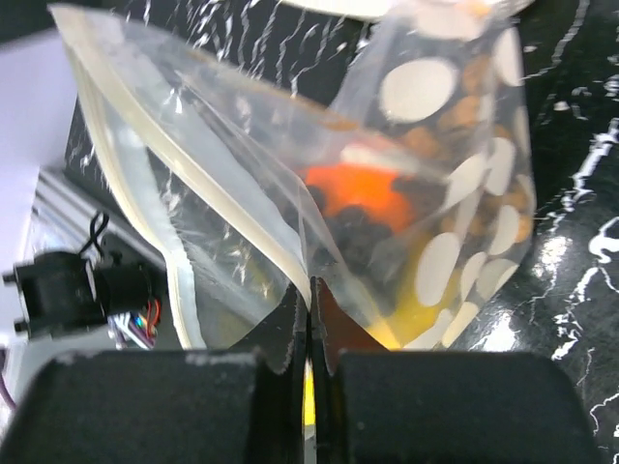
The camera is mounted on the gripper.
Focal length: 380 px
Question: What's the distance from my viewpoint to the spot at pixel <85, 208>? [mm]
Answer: 557mm

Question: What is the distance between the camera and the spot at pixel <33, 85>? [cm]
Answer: 55.1cm

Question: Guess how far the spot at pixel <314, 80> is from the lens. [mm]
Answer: 361mm

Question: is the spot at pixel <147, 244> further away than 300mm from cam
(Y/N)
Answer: Y

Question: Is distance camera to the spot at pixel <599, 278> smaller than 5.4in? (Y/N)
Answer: N

